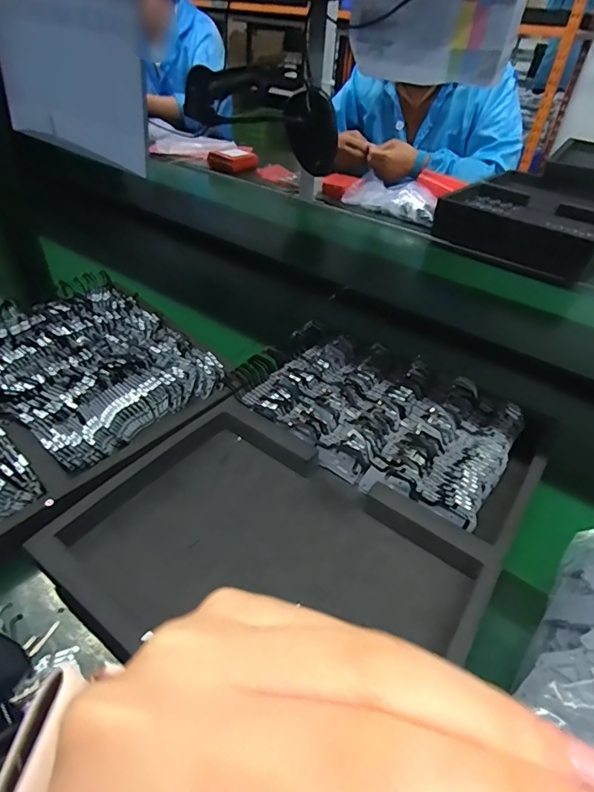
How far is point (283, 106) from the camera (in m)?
0.920
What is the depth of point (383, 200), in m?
1.010
